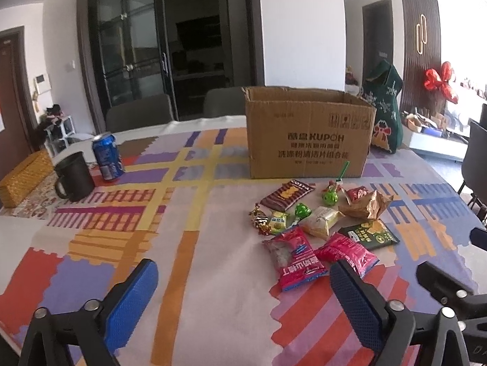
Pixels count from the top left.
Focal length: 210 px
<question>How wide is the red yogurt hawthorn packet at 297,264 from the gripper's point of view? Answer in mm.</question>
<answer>48 mm</answer>
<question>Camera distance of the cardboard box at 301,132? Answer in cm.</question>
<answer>33.5 cm</answer>
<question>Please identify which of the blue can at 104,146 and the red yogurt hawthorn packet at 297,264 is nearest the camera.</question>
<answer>The red yogurt hawthorn packet</answer>
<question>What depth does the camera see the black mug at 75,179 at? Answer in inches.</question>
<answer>14.6 in</answer>
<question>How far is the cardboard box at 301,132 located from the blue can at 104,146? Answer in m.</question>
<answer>0.412 m</answer>
